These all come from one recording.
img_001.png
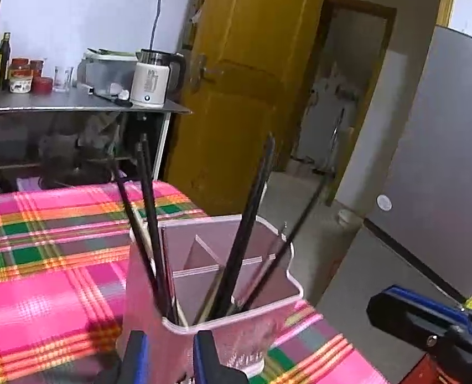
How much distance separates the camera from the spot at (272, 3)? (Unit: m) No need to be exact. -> About 1.6 m
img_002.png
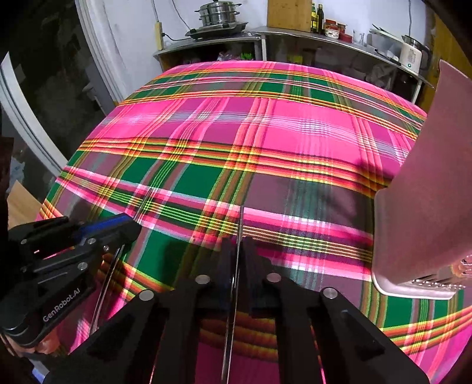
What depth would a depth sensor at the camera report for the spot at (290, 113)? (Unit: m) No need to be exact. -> About 0.2 m
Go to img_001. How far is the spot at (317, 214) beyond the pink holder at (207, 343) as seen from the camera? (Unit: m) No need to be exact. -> About 2.8 m
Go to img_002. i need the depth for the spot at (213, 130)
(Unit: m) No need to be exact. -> About 0.2 m
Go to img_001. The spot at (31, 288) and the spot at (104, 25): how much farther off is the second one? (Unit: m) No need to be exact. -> About 1.1 m
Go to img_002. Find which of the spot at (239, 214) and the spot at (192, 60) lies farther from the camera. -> The spot at (192, 60)
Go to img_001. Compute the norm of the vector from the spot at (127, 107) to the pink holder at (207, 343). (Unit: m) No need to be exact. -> About 1.3 m
